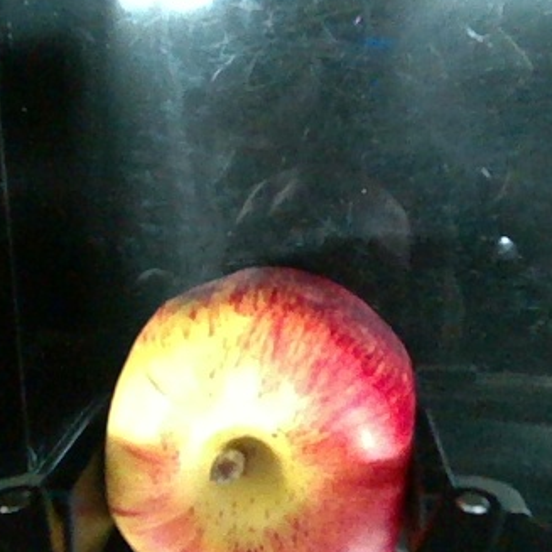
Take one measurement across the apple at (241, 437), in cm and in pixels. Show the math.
Physical size ≈ 6.2 cm
Endpoints: (109, 423), (410, 455)
Apparent size = √((410 - 109)² + (455 - 423)²) = 303 px
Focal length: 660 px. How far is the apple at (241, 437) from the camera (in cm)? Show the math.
Distance = focal length × physical size / apparent size = 660 × 6.2 / 303 = 13.5 cm
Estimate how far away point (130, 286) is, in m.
0.21
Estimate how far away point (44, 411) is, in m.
0.23
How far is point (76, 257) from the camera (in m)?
0.21
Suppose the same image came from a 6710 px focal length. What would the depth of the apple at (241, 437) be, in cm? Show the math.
Distance = focal length × physical size / apparent size = 6710 × 6.2 / 303 = 137.3 cm
